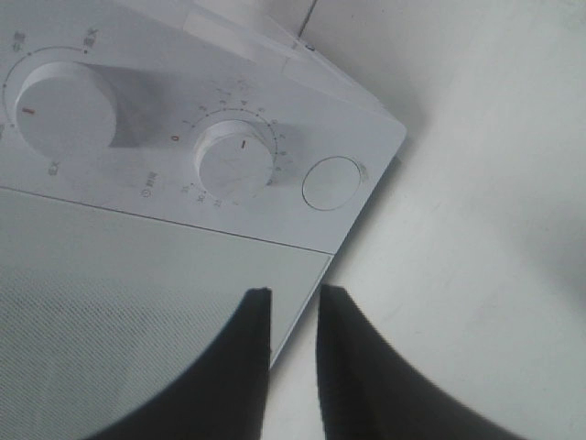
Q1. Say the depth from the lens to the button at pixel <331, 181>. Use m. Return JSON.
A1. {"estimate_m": 0.258}

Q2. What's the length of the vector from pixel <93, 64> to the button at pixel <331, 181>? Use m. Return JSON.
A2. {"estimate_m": 0.132}

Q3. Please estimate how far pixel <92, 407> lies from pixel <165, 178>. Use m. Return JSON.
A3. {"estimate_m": 0.169}

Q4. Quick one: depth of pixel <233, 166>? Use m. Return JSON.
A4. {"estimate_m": 0.215}

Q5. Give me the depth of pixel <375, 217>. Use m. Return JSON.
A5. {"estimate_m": 0.290}

